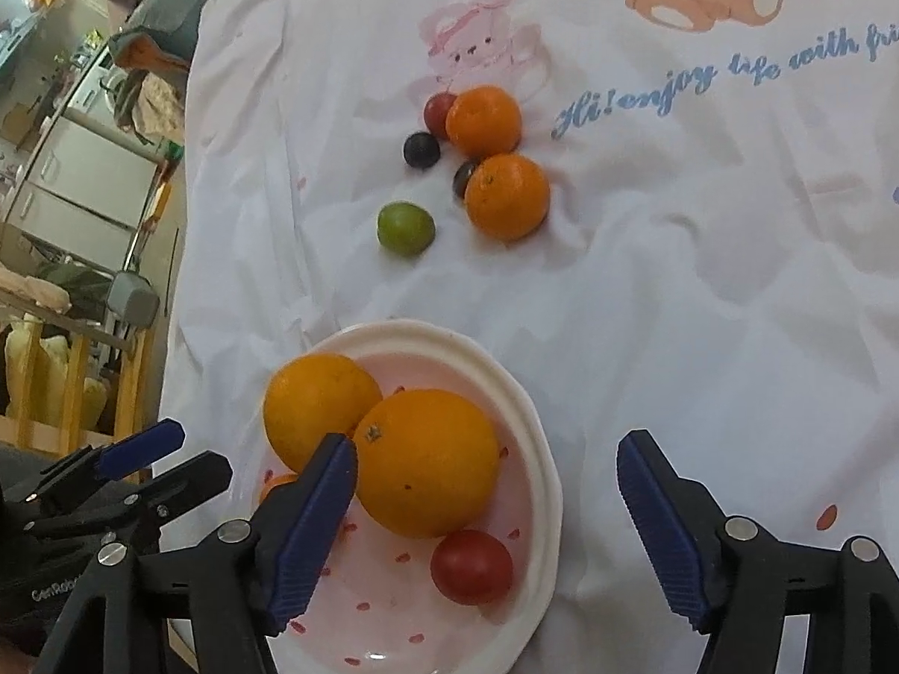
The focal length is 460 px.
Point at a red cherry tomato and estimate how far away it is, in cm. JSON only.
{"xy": [472, 567], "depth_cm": 15.5}
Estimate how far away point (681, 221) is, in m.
0.187
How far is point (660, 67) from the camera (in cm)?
21.0
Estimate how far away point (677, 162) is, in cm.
19.5
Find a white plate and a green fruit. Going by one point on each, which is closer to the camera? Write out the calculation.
White plate: at (543, 467), depth ≈ 16.7 cm
Green fruit: at (405, 230), depth ≈ 24.8 cm
Compare the depths: 16.7 < 24.8
Closer to the camera: white plate
